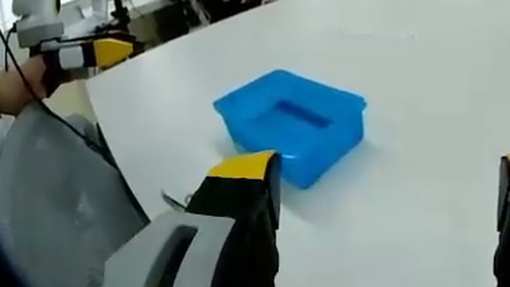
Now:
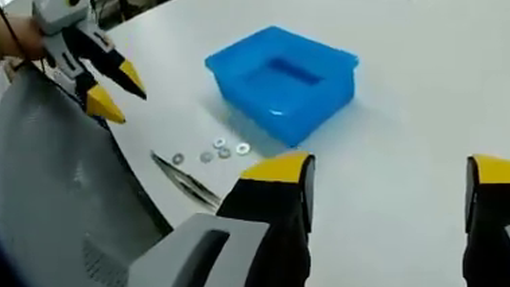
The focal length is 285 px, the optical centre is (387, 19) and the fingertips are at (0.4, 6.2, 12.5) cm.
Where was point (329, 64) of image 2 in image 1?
[337, 106]
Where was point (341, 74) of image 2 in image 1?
[349, 116]
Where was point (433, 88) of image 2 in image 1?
[441, 123]
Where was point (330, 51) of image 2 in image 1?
[338, 94]
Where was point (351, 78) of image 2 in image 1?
[360, 120]
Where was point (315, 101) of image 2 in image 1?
[325, 144]
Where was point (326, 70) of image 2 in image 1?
[334, 113]
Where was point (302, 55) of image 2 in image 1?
[309, 98]
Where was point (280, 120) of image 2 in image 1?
[292, 163]
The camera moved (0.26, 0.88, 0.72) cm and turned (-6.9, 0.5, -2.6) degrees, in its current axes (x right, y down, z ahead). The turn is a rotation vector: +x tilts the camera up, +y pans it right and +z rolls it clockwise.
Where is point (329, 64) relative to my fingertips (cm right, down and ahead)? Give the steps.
Match in image 1: (337, 106)
Lens distortion: small
Without the rotation = (337, 106) rotated by (6.9, -0.5, 2.6) degrees = (333, 67)
Disparity in x = 333 - 329 = 4 px, too small to triangulate
Depth: about 34.0 cm
Right of the camera: about -7.2 cm
Down from the camera: about 5.4 cm
From the fingertips = (right, down, depth) - fingertips = (-7.2, 5.4, 34.0) - (0.4, 6.2, 12.5) = (-7.6, -0.8, 21.5) cm
Between the fingers? no
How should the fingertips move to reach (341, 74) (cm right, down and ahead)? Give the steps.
Match in image 1: (349, 116)
Lens distortion: small
Without the rotation = (349, 116) rotated by (6.9, -0.5, 2.6) degrees = (344, 77)
Disparity in x = 344 - 341 = 3 px, too small to triangulate
Depth: about 28.6 cm
Right of the camera: about -4.8 cm
Down from the camera: about 5.7 cm
From the fingertips = (right, down, depth) - fingertips = (-4.8, 5.7, 28.6) - (0.4, 6.2, 12.5) = (-5.2, -0.5, 16.1) cm
Between the fingers? no
